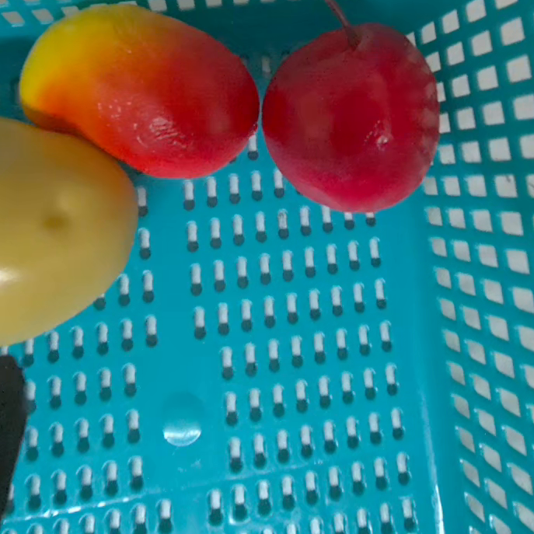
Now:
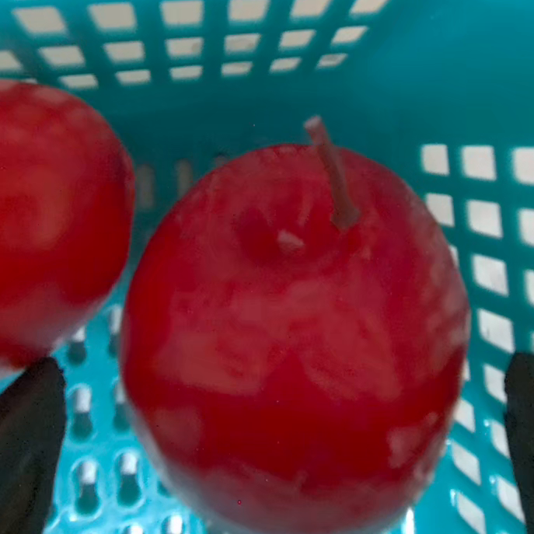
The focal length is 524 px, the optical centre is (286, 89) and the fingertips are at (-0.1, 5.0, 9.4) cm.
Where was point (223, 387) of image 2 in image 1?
[314, 122]
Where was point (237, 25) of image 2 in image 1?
out of view
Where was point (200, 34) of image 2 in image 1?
out of view
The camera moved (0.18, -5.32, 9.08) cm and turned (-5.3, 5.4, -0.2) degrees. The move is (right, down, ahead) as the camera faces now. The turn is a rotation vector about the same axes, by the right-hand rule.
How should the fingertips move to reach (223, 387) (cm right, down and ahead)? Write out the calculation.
In image 1: (314, 122)
Lens distortion: small
Corrected for the turn = (314, 122) rotated by (5.3, -5.4, 0.2) degrees = (265, 73)
Disparity in y = 73 - 387 = -314 px
Pixels from centre = 73 - 89 = -16 px
Depth = (focal length * move down - pixels from centre * move ahead) / disparity = (524 * (-5.32) - (-16) * 9.08) / (-314) = (-2787.68 - (-145.28)) / (-314) = -2642.4 / (-314) = 8.4 cm
Right of the camera ≈ -1.0 cm
Down from the camera ≈ 4.5 cm
From the fingertips = (right, down, depth) - fingertips = (-1.0, 4.5, 8.4) - (-0.1, 5.0, 9.4) = (-0.9, -0.5, -1.0) cm
Is that point where the fingertips would close? yes
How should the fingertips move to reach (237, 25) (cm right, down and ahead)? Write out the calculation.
In image 1: out of view, so can't triangulate
Depth by eye ≈ 9.3 cm
Right of the camera = (x - centre x) * depth / focal length = (237 - 286) * 9.3 / 524 = -0.9 cm
Down from the camera = (y - centre y) * depth / focal length = (25 - 89) * 9.3 / 524 = -1.1 cm
From the fingertips = (right, down, depth) - fingertips = (-0.9, -1.1, 9.3) - (-0.1, 5.0, 9.4) = (-0.8, -6.1, -0.1) cm
Is that point where the fingertips would close? no
